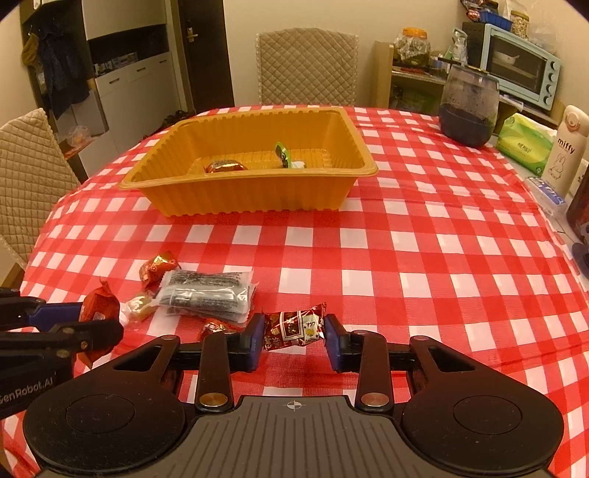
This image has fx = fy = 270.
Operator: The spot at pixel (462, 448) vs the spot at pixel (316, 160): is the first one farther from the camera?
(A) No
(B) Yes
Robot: A
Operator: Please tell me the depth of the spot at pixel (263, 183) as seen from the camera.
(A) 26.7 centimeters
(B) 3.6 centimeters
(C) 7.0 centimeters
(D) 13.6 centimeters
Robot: A
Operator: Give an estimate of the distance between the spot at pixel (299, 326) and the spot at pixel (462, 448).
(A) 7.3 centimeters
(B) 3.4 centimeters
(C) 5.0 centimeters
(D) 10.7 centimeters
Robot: D
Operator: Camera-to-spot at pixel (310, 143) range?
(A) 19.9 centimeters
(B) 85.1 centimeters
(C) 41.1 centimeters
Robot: C
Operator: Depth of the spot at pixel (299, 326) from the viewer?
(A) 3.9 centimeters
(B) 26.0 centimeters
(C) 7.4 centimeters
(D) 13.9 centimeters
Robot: D
